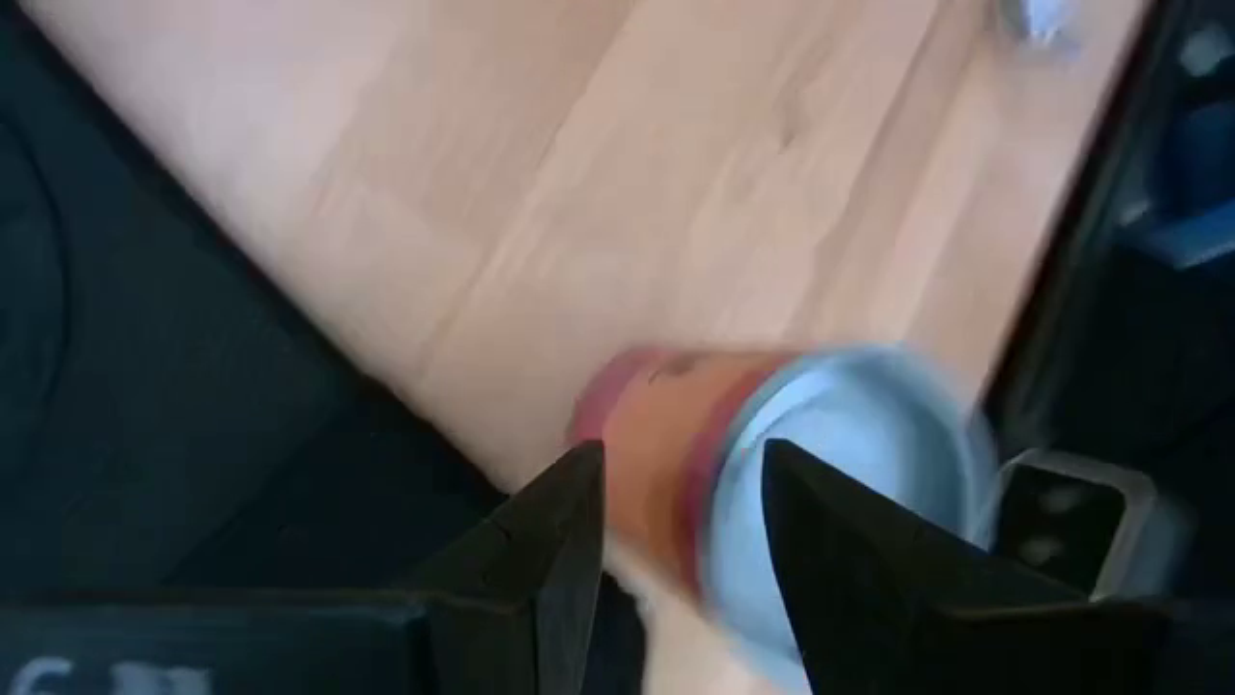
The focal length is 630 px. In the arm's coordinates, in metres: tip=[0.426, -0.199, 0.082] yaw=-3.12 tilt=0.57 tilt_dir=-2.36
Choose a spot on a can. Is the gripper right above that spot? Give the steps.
Can: pixel (657, 448)
Spot straight below the gripper: (543, 428)
Gap right in the picture ≈ 0.007 m
Gap up in the picture ≈ 0.000 m
Picture right, in the arm's axes = (cos(yaw), sin(yaw)) = (cos(-3.12), sin(-3.12)) = (-1.000, -0.022)
Picture up, in the arm's axes = (-sin(yaw), cos(yaw)) = (0.022, -1.000)
Move = gap right × picture right + gap up × picture up = 0.007 × (-1.000, -0.022) + 0.000 × (0.022, -1.000) = (-0.007, 0.000) m
New position = tip + move = (0.426, -0.199) + (-0.007, 0.000) = (0.419, -0.199) m
Length of the move = √((-0.007)² + 0.000²) = 0.007 m
Lined up (within 0.02 m)? 0.007 < 0.02, so yes
